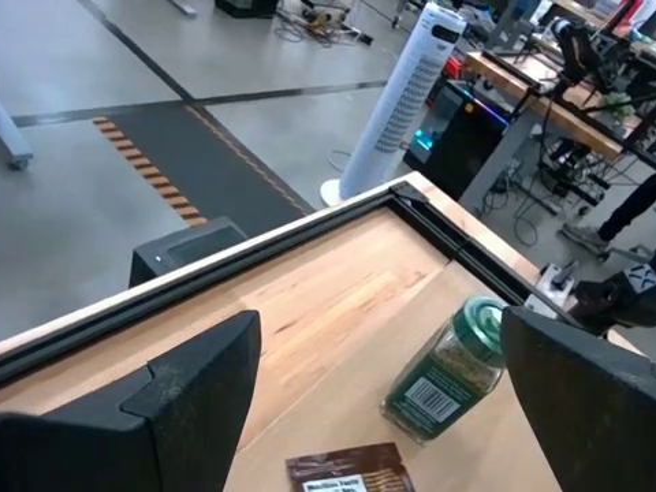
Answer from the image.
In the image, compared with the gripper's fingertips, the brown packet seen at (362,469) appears lower.
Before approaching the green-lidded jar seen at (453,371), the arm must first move 59 mm to the right and 102 mm down.
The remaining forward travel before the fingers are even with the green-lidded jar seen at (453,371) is 126 mm.
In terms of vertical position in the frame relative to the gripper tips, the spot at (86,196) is further up.
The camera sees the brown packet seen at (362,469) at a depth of 276 mm.
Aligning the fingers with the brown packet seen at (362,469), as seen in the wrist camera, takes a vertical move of 168 mm down.
